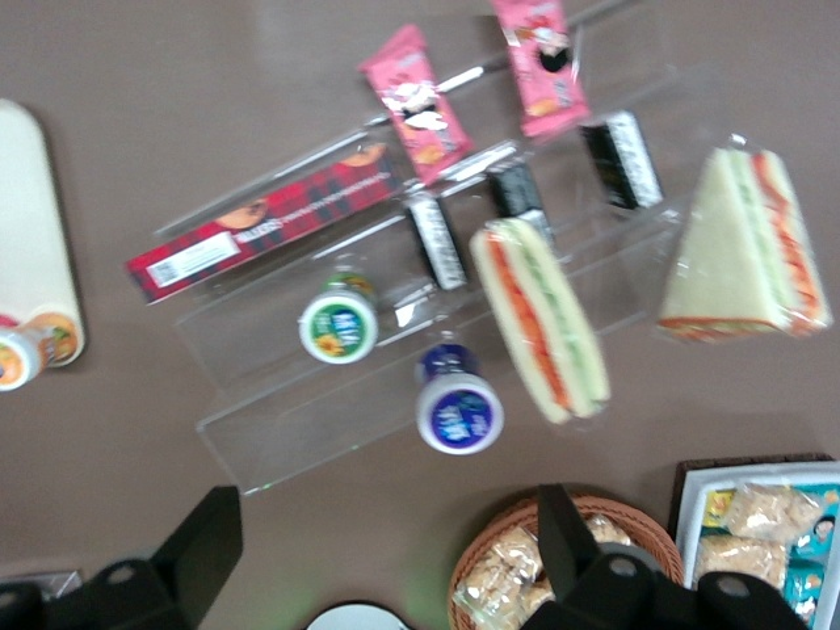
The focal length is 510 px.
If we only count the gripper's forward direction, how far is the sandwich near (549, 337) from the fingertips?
About 18.2 centimeters, forward only.
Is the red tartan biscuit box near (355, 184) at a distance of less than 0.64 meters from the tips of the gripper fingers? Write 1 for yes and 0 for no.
1
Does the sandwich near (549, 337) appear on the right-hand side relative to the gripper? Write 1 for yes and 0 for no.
1
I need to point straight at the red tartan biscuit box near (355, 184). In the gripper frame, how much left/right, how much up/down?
It's 4.8 centimeters left and 12.5 centimeters up.
